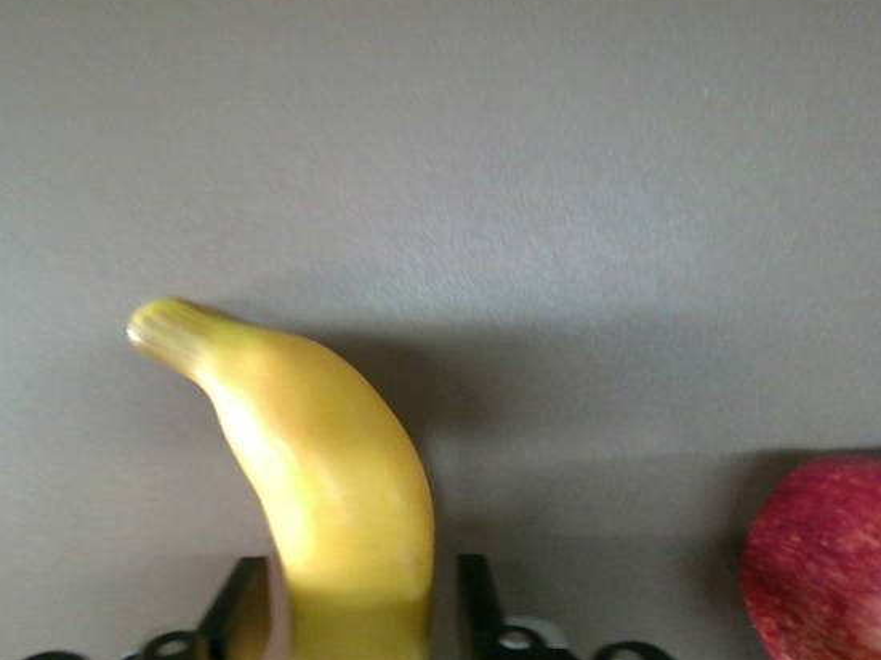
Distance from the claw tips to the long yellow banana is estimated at 5 centimetres.
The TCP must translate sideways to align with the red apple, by 10 centimetres right.
